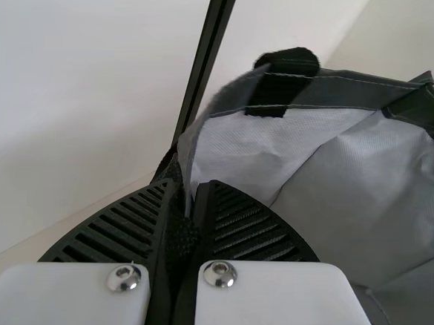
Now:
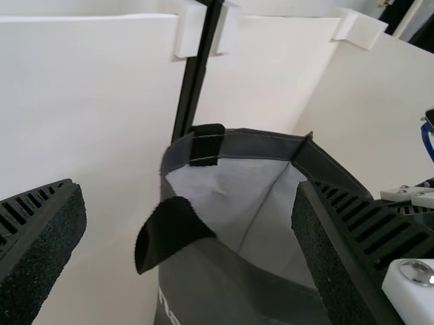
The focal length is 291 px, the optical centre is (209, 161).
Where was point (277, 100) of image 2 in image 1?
[317, 31]
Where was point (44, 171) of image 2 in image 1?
[37, 95]
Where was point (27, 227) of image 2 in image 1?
on the gripper
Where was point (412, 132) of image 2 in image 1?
out of view
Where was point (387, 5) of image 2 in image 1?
out of view
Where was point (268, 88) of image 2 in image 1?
[312, 13]
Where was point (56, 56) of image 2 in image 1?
out of view
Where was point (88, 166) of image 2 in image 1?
[94, 93]
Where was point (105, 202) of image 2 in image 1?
[114, 141]
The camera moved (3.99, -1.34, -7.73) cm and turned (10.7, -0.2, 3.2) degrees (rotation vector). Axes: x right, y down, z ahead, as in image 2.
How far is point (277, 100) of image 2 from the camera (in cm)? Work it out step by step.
Match in image 1: (317, 31)
Lens distortion: small
Without the rotation = (317, 31) rotated by (-10.7, 0.2, -3.2) degrees = (306, 86)
Disparity in x = 306 - 277 = 29 px
Pixels from centre = 306 - 209 = 97 px
Depth = (focal length * move right - pixels from centre * move ahead) / disparity = (291 * 3.99 - 97 * (-7.73)) / 29 = (1161.09 - (-749.81)) / 29 = 1910.9 / 29 = 65.9 cm
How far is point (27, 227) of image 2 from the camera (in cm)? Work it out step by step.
Match in image 1: it moves with the camera, so can't triangulate
Depth by eye ~ 8.4 cm
